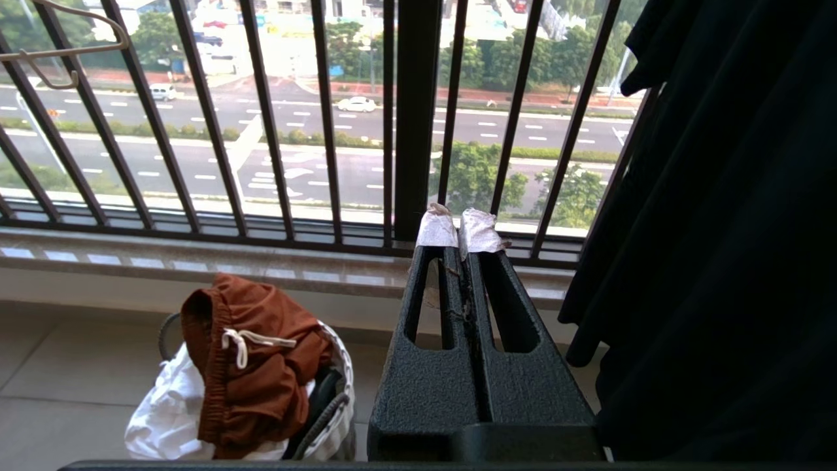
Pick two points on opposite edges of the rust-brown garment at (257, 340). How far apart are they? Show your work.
Physical size ≈ 29.7 cm
Endpoints: (249, 280), (271, 441)
Apparent size = √((271 − 249)² + (441 − 280)²) = 162 px
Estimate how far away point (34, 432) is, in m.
1.06
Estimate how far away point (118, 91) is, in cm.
89.8
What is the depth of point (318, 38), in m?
0.78
